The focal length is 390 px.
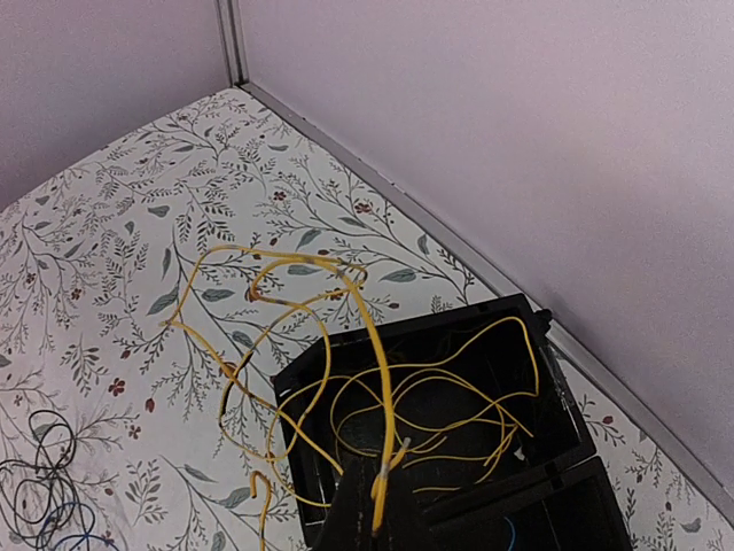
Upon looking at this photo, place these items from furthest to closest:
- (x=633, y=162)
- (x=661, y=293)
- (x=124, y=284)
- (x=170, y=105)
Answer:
(x=170, y=105), (x=124, y=284), (x=661, y=293), (x=633, y=162)

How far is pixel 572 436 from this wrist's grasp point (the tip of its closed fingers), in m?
0.169

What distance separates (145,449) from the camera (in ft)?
0.823

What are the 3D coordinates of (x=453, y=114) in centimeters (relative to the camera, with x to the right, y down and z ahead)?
(7.6, -14.2, 32.5)

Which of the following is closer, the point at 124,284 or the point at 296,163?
the point at 124,284

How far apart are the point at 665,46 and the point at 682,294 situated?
17.4cm

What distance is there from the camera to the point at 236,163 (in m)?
0.450

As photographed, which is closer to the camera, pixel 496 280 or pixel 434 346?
pixel 434 346

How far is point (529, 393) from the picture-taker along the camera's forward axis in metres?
0.245

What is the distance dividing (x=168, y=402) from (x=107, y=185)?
1.063ft

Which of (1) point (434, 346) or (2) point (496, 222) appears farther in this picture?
(2) point (496, 222)

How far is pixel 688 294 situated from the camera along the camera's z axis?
0.723ft

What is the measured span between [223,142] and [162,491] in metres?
0.417

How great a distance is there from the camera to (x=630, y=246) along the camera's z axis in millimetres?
249

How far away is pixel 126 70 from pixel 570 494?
0.742m

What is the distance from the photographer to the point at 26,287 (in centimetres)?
33.0

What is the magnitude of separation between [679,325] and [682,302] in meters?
0.023

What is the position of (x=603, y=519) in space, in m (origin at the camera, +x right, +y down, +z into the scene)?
(0.136, 0.142, 0.167)

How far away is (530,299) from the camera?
1.209 feet

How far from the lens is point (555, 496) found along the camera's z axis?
0.220 m

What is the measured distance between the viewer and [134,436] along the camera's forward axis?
0.256 meters

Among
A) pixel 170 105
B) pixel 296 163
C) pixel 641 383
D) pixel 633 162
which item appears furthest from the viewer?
pixel 170 105

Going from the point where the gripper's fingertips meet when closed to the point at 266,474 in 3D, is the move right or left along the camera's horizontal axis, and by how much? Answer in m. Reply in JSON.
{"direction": "left", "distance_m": 0.074}

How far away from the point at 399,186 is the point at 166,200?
275mm

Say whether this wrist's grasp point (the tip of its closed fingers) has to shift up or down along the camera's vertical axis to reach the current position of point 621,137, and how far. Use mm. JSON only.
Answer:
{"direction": "up", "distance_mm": 143}

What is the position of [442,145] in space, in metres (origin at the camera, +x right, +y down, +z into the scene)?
(0.071, -0.123, 0.360)

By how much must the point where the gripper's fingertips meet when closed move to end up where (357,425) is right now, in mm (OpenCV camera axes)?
(-10, 59, 178)
